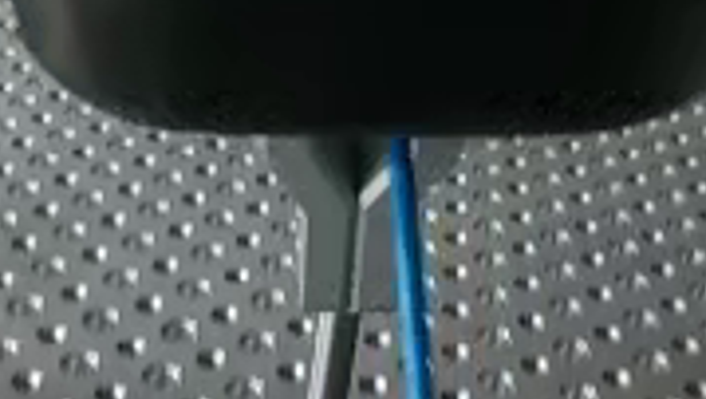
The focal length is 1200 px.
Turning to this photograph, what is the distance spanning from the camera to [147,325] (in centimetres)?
29.9

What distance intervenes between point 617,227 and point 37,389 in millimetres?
191

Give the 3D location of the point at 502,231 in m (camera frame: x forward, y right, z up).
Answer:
(0.369, 0.045, -0.010)

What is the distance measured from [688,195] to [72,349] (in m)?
0.218

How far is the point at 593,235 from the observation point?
1.222 feet

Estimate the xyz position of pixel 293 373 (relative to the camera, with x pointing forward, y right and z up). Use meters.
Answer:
(0.292, -0.014, -0.043)

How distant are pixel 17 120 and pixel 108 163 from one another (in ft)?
0.136

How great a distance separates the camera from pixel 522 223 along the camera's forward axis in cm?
37.8

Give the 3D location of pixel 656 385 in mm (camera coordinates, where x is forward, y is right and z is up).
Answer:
(305, 75, -46)

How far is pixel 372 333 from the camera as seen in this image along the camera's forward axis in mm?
310

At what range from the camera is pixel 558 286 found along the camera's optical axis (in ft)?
1.122

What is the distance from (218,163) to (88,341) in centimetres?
10.7

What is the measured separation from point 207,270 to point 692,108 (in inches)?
9.19

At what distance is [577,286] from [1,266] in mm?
160

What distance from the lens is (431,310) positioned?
32.3cm

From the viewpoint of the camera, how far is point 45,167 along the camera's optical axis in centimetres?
36.5

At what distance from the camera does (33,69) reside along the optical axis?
1.415 ft

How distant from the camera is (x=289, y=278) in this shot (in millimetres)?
327
